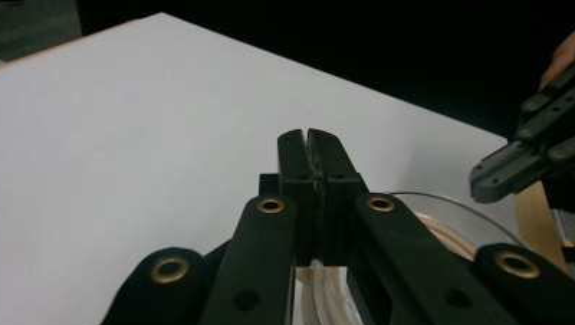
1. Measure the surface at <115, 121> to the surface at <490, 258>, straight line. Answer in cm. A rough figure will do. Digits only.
30
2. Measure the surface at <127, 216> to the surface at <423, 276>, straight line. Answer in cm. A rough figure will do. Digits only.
21
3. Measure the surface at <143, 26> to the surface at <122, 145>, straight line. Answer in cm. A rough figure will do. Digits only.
26
